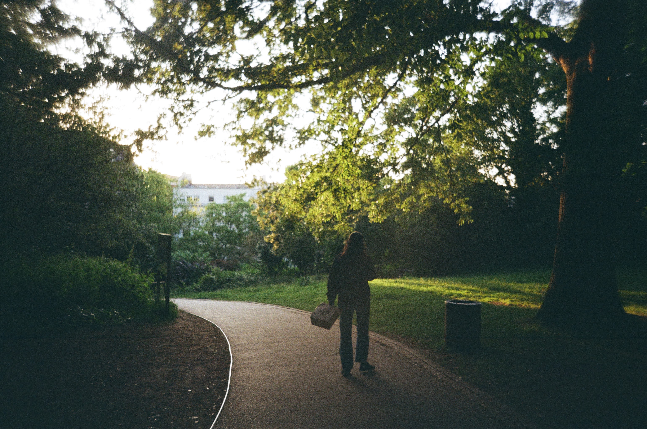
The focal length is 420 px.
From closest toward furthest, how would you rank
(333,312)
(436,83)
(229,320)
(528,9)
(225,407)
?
(225,407) < (333,312) < (436,83) < (528,9) < (229,320)

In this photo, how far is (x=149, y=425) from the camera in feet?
13.3

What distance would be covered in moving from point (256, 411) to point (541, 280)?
58.1 feet

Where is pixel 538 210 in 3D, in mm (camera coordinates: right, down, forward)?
(14824, -267, 28750)

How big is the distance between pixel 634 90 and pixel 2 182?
570 inches

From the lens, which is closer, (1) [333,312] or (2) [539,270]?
(1) [333,312]

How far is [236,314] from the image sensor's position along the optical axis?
11609 millimetres

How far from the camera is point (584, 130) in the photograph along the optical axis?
641 cm

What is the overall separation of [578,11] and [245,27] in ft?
23.3

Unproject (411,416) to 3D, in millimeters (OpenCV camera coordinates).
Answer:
(890, 2048, 4234)

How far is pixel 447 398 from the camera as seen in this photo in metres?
4.81

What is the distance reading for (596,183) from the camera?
7.52 m

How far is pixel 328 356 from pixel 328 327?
1034mm

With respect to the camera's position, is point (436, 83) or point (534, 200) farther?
point (534, 200)

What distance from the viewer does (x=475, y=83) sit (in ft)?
27.1

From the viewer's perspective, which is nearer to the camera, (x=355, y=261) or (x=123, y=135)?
(x=355, y=261)

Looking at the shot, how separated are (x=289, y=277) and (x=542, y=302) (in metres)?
19.5

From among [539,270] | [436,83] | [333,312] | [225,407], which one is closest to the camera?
[225,407]

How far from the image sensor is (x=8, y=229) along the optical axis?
9359 mm

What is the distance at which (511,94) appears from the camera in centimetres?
1229

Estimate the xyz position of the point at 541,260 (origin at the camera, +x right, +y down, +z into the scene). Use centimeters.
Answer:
(1549, 325, 2961)

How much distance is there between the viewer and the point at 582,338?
6.88 meters

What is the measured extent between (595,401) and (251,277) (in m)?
24.1
